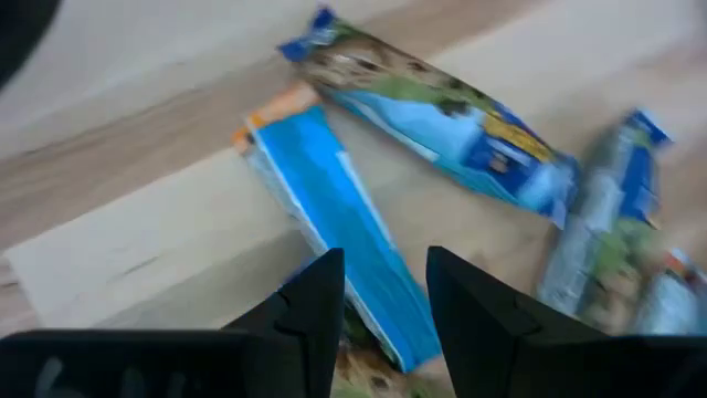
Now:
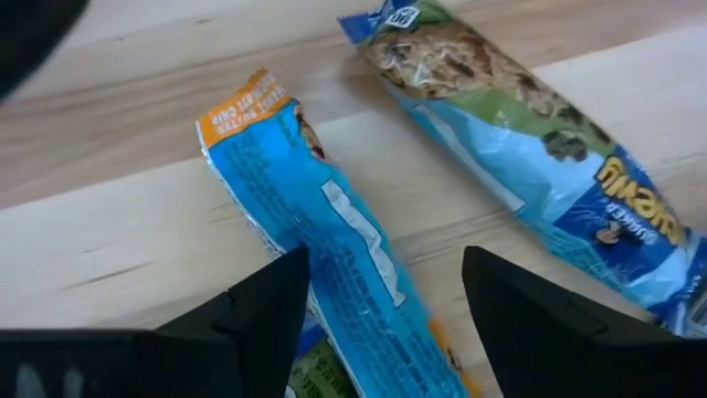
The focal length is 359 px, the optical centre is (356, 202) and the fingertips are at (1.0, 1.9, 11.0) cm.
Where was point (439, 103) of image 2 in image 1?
[358, 92]
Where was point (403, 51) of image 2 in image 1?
[328, 61]
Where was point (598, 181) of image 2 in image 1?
[483, 128]
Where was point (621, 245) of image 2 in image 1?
[510, 171]
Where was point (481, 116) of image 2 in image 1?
[389, 96]
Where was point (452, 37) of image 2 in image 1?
[360, 45]
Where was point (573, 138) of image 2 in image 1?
[461, 101]
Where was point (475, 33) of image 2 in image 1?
[372, 40]
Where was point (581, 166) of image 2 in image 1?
[470, 119]
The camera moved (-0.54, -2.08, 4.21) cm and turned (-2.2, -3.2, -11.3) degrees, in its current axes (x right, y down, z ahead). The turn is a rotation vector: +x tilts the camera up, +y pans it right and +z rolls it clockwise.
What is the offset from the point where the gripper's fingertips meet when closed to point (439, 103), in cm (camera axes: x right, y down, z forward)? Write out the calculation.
Same point in image 1: (358, 92)
Lens distortion: small
With the camera's turn undone = (358, 92) rotated by (2.2, 3.2, 11.3) degrees = (401, 81)
Parallax in x = 401 - 439 = -38 px
Pixels from centre = 401 - 356 = 45 px
Depth = (focal length * move right - pixels from centre * move ahead) / parallax = (359 * (-0.54) - 45 * 4.21) / (-38) = (-193.86 - 189.45) / (-38) = -383.31 / (-38) = 10.1 cm
Right of the camera = (x - centre x) * depth / focal length = (439 - 356) * 10.1 / 359 = 2.3 cm
Down from the camera = (y - centre y) * depth / focal length = (103 - 202) * 10.1 / 359 = -2.8 cm
Offset = (right, down, depth) - fingertips = (2.3, -2.8, 10.1) - (1.0, 1.9, 11.0) = (1.3, -4.7, -0.9) cm
Is that point where the fingertips would close? no
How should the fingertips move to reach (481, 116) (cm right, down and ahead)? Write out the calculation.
Same point in image 1: (389, 96)
Lens distortion: small
With the camera's turn undone = (389, 96) rotated by (2.2, 3.2, 11.3) degrees = (432, 91)
Parallax in x = 432 - 481 = -49 px
Pixels from centre = 432 - 356 = 76 px
Depth = (focal length * move right - pixels from centre * move ahead) / parallax = (359 * (-0.54) - 76 * 4.21) / (-49) = (-193.86 - 319.96) / (-49) = -513.82 / (-49) = 10.5 cm
Right of the camera = (x - centre x) * depth / focal length = (481 - 356) * 10.5 / 359 = 3.7 cm
Down from the camera = (y - centre y) * depth / focal length = (116 - 202) * 10.5 / 359 = -2.5 cm
Offset = (right, down, depth) - fingertips = (3.7, -2.5, 10.5) - (1.0, 1.9, 11.0) = (2.7, -4.4, -0.5) cm
Is that point where the fingertips would close? no
